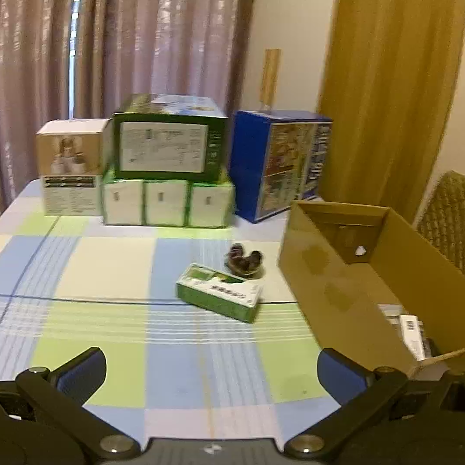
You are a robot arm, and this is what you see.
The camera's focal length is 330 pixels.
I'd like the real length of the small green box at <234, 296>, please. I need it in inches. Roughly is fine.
5 in.

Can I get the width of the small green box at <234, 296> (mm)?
61 mm.

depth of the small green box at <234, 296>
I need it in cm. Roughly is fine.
45 cm.

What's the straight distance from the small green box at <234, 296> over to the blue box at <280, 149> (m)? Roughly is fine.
0.35 m.

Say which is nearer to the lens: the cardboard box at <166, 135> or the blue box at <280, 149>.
The cardboard box.

